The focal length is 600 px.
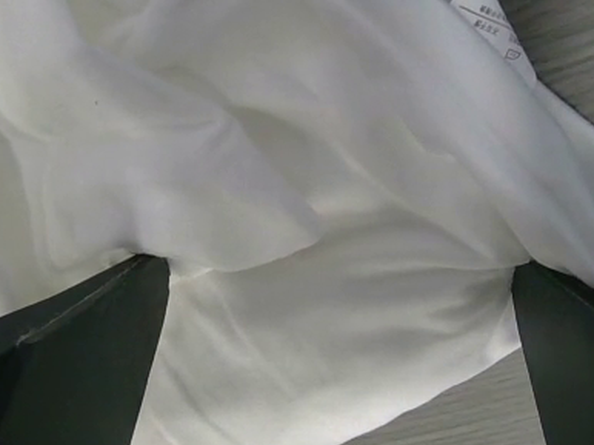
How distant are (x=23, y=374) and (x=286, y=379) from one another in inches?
3.05

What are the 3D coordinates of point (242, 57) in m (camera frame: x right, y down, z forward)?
(-0.012, -0.036, 0.130)

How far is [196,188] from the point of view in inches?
5.55

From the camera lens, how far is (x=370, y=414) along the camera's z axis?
15.2 centimetres

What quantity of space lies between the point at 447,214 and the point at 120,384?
7.7 centimetres

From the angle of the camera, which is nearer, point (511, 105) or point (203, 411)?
point (511, 105)

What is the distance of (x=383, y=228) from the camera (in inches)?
5.50

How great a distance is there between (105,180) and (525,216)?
0.319ft

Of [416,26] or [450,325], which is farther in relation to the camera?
[450,325]

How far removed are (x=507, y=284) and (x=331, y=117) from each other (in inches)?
2.26

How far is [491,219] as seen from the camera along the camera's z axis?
5.14 inches

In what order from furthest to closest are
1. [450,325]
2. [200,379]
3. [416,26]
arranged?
[200,379], [450,325], [416,26]

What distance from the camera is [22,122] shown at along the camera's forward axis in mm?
148

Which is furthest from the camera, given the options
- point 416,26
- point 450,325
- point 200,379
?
point 200,379

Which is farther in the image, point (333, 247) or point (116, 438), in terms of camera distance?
point (333, 247)

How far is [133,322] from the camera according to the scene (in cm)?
13.2

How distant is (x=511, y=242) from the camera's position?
131 mm

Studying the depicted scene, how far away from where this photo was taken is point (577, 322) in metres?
0.10

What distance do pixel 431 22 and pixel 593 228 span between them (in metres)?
0.05

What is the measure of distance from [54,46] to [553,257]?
0.12 m

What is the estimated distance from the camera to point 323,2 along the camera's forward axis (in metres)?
0.12

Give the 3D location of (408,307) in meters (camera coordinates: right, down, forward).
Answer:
(0.027, 0.020, 0.143)

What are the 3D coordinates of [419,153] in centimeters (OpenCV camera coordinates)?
(2.7, -1.5, 13.0)
